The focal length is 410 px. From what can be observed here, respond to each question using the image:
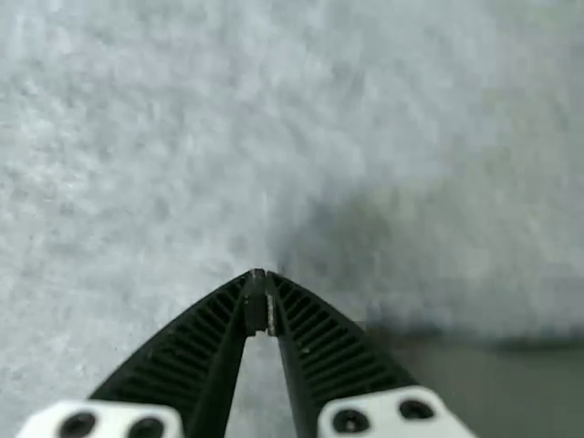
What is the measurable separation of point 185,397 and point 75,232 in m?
0.086

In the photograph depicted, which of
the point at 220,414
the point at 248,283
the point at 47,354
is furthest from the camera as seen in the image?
the point at 47,354

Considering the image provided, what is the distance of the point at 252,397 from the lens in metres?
0.163

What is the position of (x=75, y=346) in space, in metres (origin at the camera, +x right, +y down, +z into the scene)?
(-0.081, 0.052, 0.163)

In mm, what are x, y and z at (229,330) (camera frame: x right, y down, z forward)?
(-13, 29, 104)

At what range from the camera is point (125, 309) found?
0.513 ft

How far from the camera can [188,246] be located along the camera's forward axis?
147 mm

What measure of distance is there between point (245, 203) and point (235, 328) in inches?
1.82

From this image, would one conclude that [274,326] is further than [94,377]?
No

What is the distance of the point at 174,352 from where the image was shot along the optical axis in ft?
0.306

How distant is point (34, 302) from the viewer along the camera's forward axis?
0.155 metres

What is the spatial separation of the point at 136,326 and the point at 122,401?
0.083 m

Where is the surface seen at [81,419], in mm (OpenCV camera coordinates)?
(-35, 36, 73)

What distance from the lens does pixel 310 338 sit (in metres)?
0.099

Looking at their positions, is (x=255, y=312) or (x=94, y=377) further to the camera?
(x=94, y=377)

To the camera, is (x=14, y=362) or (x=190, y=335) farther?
(x=14, y=362)

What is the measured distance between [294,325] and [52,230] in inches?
3.66

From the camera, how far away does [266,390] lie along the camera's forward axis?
16.2 centimetres

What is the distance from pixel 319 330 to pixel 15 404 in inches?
5.97

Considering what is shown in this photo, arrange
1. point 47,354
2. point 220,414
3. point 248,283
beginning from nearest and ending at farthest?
point 220,414 < point 248,283 < point 47,354

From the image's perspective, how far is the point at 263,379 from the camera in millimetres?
160

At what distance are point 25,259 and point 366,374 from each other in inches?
4.93

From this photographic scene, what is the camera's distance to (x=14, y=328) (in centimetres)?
15.9
